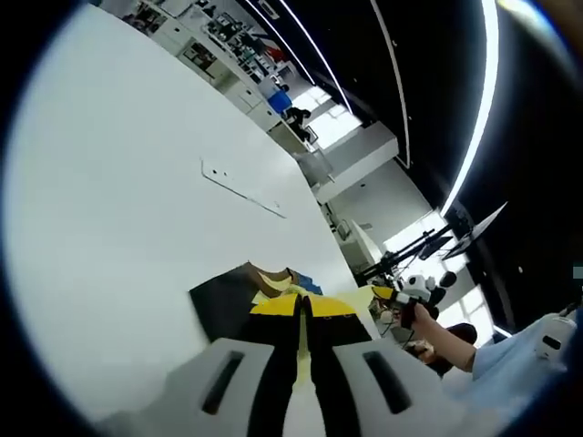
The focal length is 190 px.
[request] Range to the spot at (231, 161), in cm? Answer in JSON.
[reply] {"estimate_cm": 44.7}
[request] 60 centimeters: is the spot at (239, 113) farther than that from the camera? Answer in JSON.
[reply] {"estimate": true}
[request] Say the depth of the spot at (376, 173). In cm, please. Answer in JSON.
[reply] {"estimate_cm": 491.8}
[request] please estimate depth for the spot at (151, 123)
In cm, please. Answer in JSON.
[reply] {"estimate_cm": 24.2}
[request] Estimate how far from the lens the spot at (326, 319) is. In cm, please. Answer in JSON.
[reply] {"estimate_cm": 8.6}
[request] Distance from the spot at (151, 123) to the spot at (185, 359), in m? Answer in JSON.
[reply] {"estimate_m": 0.367}
